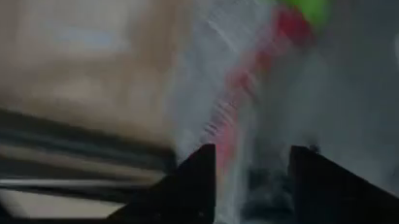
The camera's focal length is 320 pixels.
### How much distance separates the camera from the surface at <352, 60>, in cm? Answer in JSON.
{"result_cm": 27.8}

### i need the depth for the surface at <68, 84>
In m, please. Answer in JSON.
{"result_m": 0.273}

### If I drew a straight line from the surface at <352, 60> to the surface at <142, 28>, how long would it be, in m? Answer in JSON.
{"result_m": 0.190}

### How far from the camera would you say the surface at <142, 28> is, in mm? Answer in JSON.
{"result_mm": 252}

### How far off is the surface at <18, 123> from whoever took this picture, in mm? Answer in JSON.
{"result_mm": 287}

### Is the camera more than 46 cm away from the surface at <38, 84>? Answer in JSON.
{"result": false}

